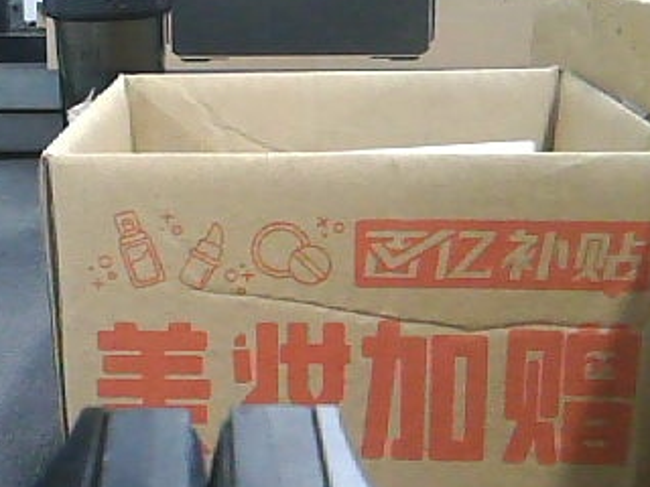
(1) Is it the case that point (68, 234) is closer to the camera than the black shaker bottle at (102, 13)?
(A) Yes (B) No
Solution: A
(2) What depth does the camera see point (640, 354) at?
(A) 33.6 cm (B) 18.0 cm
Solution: A
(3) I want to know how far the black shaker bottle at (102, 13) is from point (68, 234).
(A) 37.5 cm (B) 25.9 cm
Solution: A
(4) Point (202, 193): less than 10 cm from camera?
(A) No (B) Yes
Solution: A
